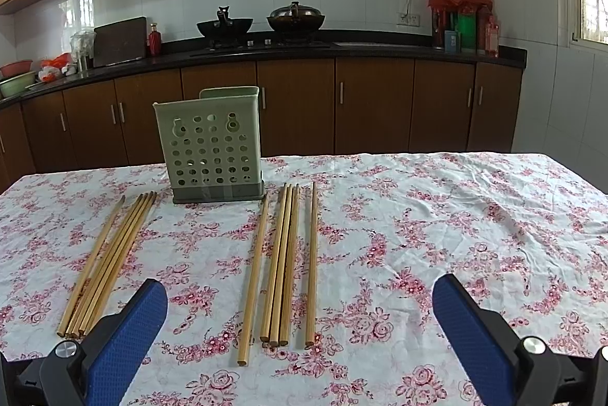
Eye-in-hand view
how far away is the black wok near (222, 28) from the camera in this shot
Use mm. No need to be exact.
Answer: Roughly 1517mm.
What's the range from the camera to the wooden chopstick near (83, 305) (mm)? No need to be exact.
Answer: Roughly 247mm.
